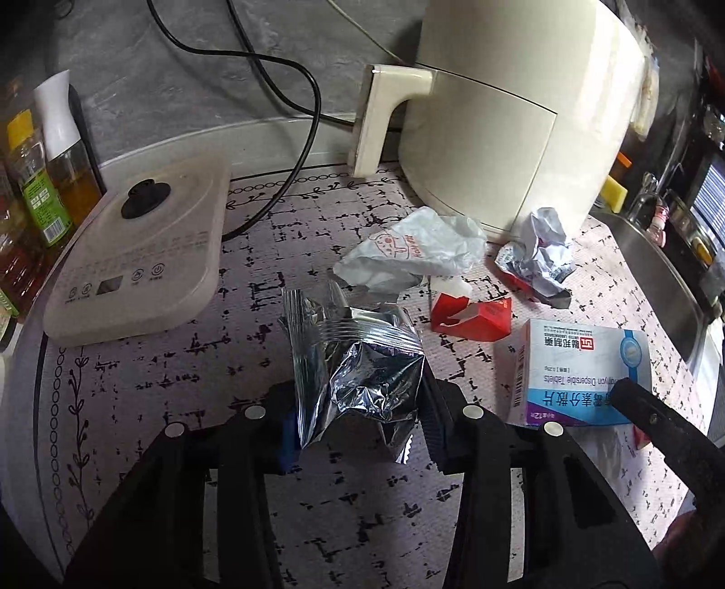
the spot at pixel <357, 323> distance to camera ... 0.10 m
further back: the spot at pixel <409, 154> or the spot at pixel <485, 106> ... the spot at pixel <409, 154>
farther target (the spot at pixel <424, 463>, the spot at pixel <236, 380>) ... the spot at pixel <236, 380>
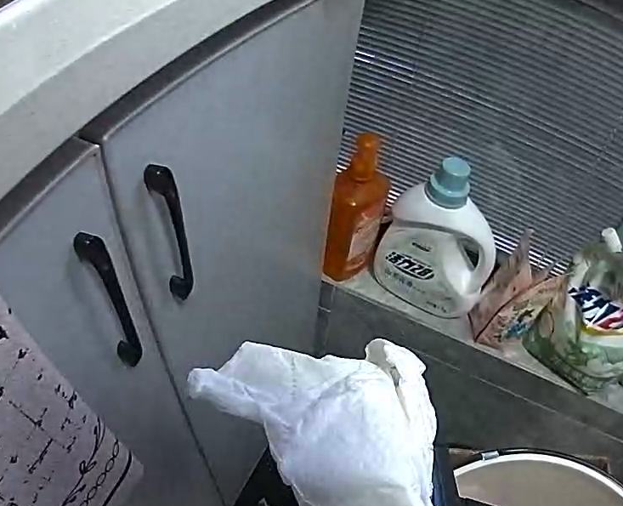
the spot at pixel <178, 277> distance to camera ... 0.38 m
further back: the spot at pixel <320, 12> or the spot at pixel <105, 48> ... the spot at pixel <320, 12>
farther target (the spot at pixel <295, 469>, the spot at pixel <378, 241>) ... the spot at pixel <378, 241>
